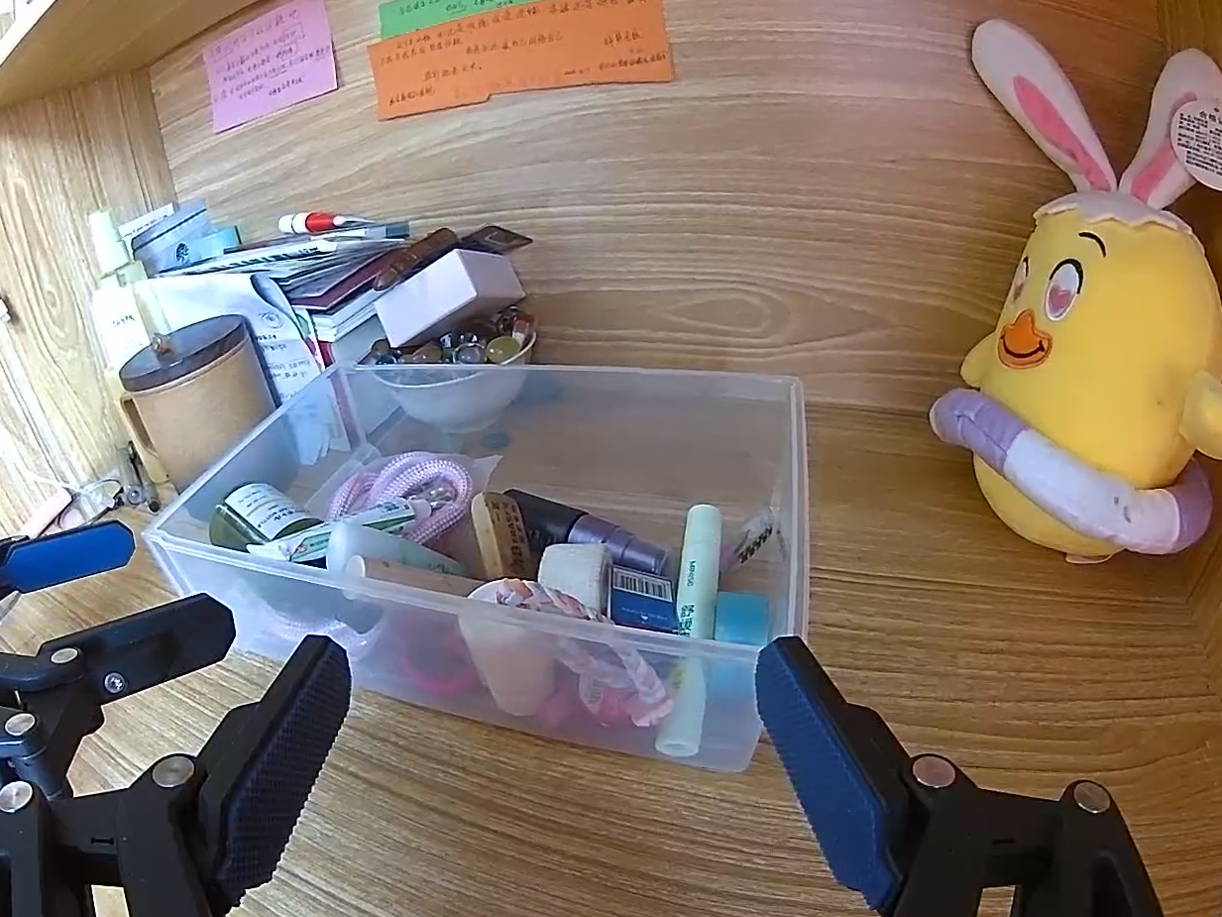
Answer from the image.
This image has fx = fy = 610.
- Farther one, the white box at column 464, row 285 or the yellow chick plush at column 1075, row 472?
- The white box.
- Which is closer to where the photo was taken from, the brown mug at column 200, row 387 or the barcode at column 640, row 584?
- The barcode.
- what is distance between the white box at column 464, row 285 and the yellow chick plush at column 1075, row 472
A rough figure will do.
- Approximately 33 centimetres.
